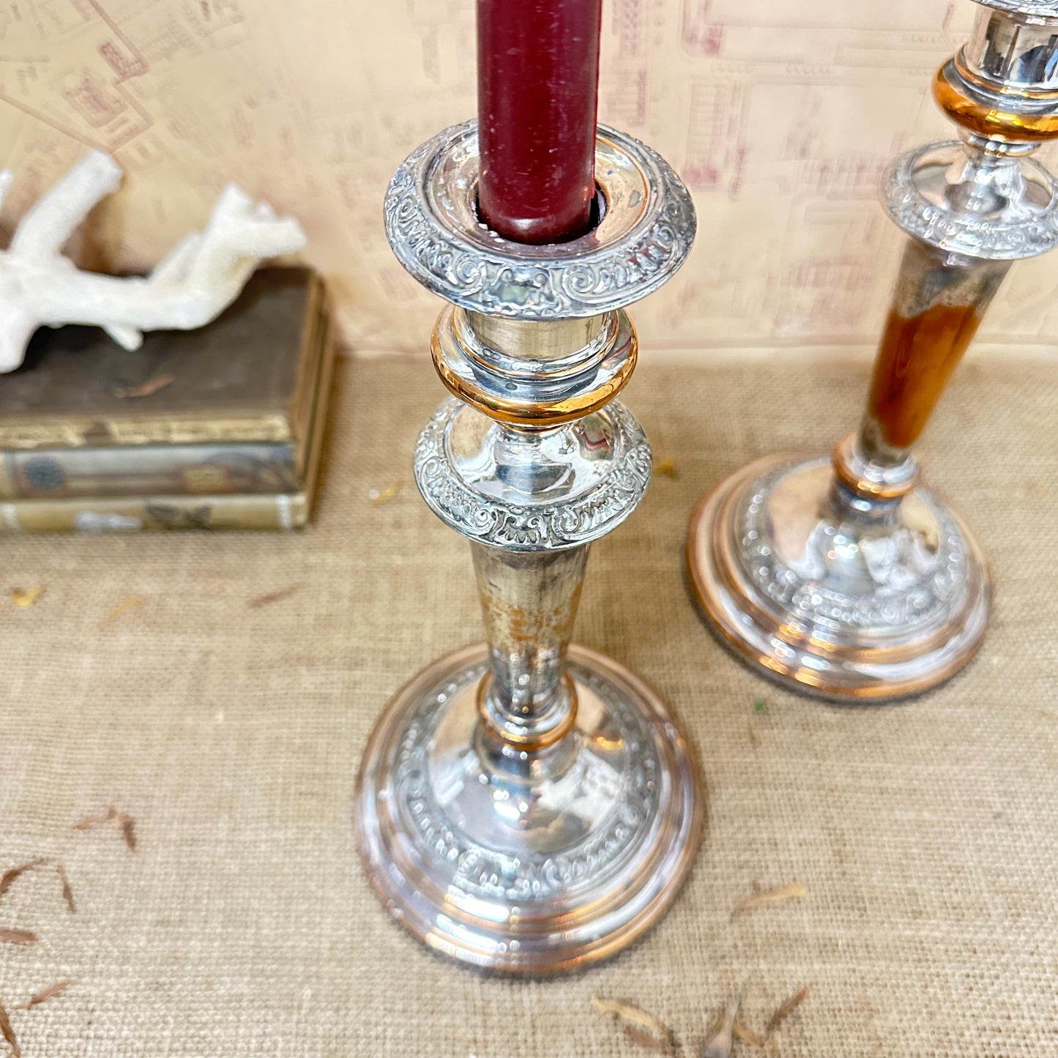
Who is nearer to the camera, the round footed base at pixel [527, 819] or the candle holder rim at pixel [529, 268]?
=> candle holder rim
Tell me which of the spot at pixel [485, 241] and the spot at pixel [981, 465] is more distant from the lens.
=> spot at pixel [981, 465]
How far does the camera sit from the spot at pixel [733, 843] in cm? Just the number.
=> 46.3
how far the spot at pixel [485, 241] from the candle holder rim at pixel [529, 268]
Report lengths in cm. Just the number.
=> 1.3
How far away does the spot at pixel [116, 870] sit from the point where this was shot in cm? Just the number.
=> 45.5
